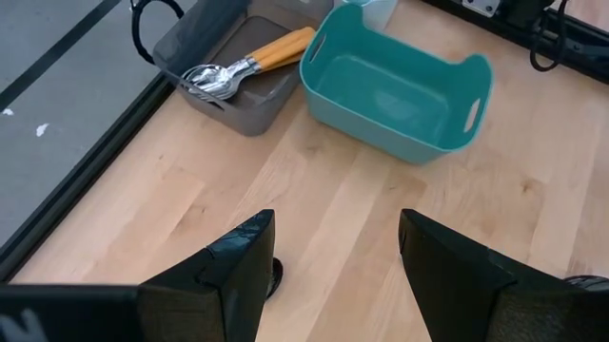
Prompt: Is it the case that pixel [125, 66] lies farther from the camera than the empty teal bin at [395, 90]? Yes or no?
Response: yes

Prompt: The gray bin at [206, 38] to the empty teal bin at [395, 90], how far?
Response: The distance is about 26.5 cm.

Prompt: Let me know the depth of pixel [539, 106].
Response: Roughly 43.2 cm from the viewpoint.

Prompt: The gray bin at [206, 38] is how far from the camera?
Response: Looks like 40.8 cm.

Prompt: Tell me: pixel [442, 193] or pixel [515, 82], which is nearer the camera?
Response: Pixel [442, 193].

